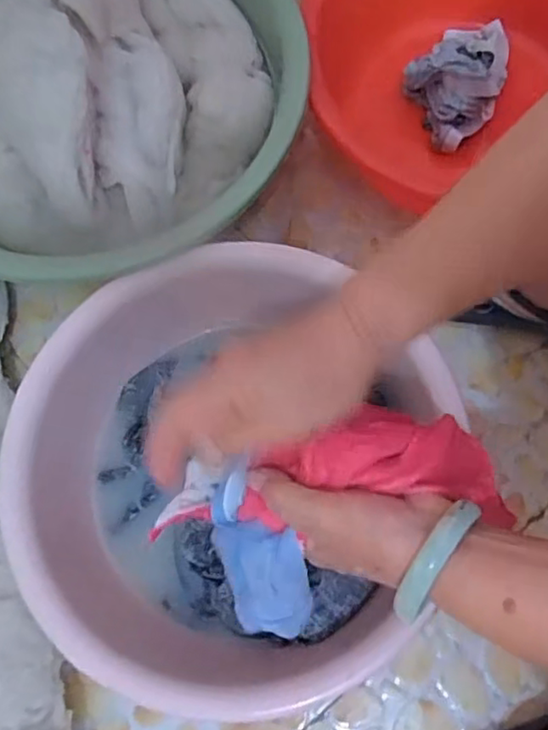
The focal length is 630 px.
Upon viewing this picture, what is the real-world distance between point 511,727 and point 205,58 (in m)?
0.752

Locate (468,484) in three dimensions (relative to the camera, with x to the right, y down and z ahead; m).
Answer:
(0.126, 0.077, 0.402)

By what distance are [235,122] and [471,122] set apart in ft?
0.950

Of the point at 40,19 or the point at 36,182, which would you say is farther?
the point at 36,182

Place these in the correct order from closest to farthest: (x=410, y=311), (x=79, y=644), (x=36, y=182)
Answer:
(x=410, y=311), (x=79, y=644), (x=36, y=182)

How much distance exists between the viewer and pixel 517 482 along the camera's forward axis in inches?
26.29

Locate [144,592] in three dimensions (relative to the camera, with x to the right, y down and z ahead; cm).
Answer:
(-12.3, 22.0, 61.8)

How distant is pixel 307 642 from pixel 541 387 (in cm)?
37.3

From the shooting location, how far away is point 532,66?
2.694 ft

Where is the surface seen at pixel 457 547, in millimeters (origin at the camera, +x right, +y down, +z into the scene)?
(101, 100, 340)

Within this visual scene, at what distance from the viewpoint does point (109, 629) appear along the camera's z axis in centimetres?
52.3

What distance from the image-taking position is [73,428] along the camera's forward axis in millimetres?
643

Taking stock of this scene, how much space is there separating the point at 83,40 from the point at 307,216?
0.305 metres

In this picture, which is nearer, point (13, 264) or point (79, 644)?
point (79, 644)

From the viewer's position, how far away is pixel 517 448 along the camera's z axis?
676mm

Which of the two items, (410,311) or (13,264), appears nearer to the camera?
(410,311)

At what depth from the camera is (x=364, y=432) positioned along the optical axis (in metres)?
0.384

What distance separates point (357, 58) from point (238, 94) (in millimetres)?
243

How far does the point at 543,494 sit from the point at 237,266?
404 millimetres

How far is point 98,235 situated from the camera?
649 mm

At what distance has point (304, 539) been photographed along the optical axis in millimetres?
381

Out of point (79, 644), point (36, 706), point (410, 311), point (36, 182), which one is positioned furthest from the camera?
point (36, 182)

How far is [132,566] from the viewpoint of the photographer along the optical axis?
635 millimetres
